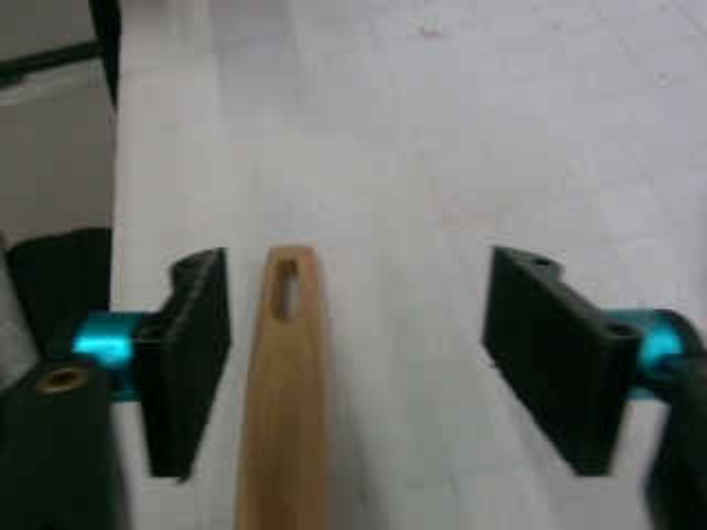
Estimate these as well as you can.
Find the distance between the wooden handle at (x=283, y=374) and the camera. 14.0 cm
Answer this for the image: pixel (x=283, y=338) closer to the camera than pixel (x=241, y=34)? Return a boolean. True
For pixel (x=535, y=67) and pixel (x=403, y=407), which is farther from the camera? Pixel (x=535, y=67)
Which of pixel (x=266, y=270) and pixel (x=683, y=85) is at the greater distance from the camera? Pixel (x=683, y=85)
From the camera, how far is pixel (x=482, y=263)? 16.3 cm
